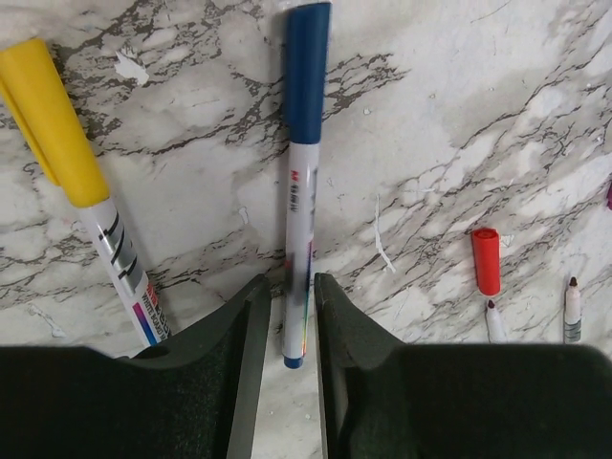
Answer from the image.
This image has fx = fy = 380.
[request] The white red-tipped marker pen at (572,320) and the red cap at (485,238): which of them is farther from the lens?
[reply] the white red-tipped marker pen
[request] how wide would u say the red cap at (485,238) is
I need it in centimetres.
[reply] ~1.2 cm
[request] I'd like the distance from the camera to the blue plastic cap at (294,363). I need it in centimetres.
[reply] ~16.5 cm
